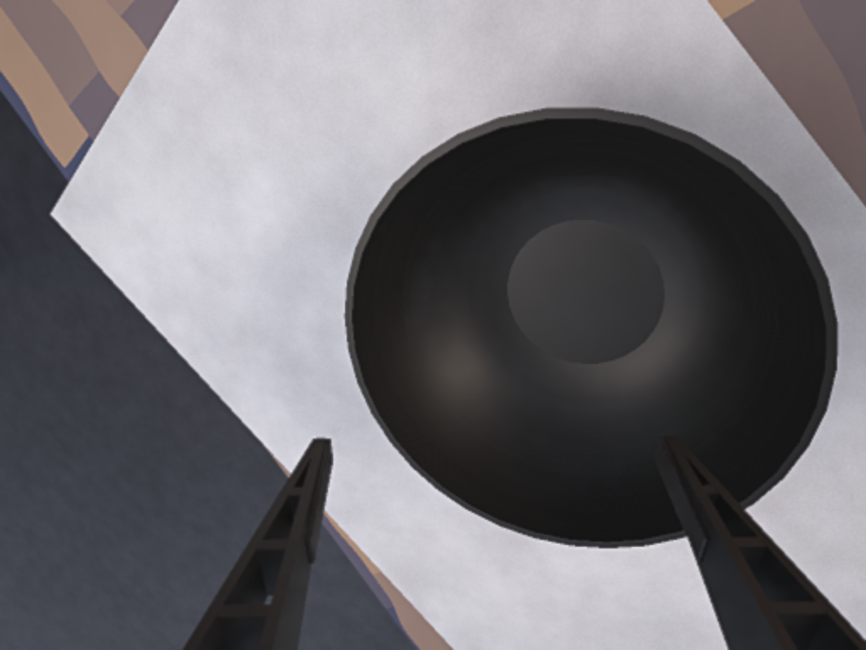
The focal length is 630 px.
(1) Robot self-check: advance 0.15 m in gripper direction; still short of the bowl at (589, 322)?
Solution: no
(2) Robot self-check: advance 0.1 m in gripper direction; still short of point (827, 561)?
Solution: no
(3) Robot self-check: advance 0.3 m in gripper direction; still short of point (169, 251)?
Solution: no
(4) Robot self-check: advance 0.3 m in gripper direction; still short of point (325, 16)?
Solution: no
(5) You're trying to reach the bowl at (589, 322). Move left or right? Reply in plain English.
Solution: To center on the bowl at (589, 322), the arm must translate right.
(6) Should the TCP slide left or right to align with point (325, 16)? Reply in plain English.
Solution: In the photo, point (325, 16) is found to the left of the gripper.
